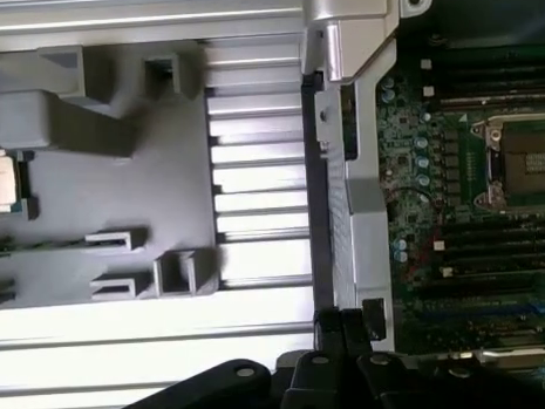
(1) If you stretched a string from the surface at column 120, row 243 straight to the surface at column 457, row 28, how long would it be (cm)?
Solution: 28.8
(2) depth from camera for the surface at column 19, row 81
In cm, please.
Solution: 37.5
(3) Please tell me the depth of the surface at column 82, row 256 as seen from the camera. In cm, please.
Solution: 37.6
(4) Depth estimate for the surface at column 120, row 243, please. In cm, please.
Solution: 35.6
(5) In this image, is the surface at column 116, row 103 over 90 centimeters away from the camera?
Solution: no
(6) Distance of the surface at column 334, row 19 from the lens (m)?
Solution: 0.204
